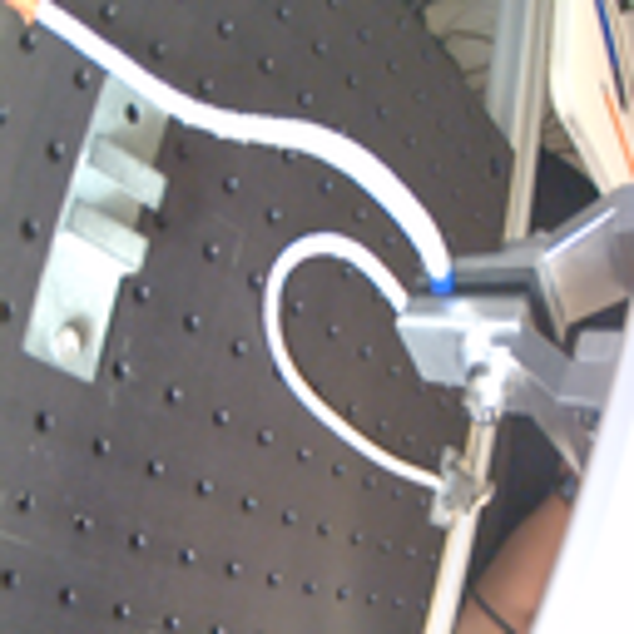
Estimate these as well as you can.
**nearer the camera? the surface at (x=378, y=537) or the surface at (x=225, y=151)**
surface at (x=225, y=151)

**Does this frame include the metal clip? Write 1 for yes and 0 for no.**
1

**What's the length of the vector from the surface at (x=349, y=393) to the surface at (x=146, y=299), in inches? Leave out the unit.**
4.6

